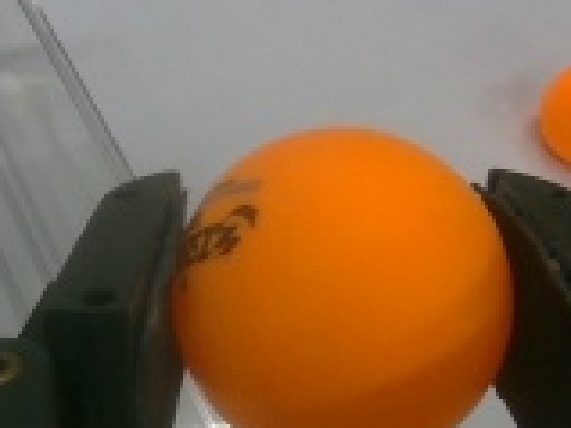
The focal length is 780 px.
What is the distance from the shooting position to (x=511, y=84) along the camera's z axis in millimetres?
321

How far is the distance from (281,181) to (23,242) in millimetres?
173

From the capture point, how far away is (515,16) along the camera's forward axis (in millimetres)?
345

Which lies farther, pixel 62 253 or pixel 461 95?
pixel 461 95

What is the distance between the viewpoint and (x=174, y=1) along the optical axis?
295 millimetres

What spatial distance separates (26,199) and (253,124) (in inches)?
3.26

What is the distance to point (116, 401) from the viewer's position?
0.072m

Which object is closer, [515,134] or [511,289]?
[511,289]

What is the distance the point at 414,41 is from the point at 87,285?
0.878 feet

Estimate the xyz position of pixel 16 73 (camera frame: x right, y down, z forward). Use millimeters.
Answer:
(-91, -47, 259)

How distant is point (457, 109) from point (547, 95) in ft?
0.109

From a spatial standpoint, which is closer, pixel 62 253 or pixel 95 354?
pixel 95 354

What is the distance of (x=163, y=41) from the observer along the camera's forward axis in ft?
0.931

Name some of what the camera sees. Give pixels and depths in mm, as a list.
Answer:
- orange ball [342, 296]: 69 mm

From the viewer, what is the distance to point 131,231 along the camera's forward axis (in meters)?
0.083

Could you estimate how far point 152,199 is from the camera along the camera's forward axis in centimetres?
8.9

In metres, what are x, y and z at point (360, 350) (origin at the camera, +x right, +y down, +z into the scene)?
(0.007, 0.012, 0.070)

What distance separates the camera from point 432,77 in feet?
1.022
